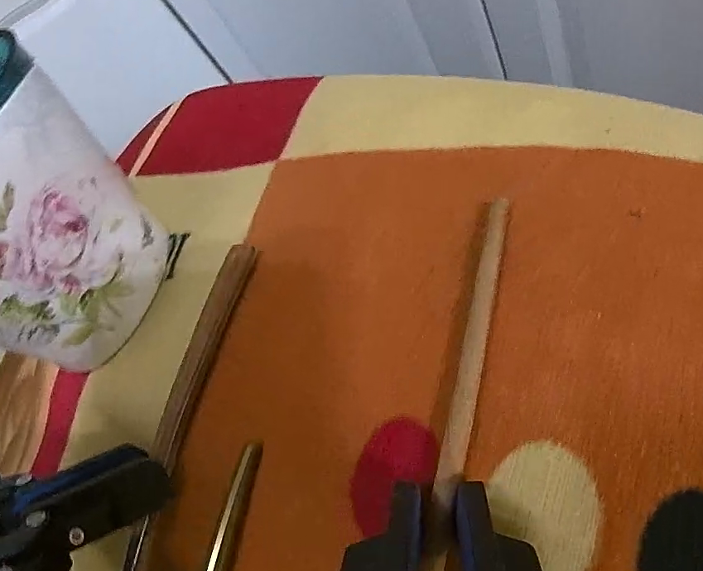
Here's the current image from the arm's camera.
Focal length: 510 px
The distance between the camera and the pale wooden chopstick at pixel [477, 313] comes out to 5.6 inches.
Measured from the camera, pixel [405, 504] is 4.0 inches away.
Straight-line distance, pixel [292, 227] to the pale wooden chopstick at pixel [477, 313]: 3.5 inches.
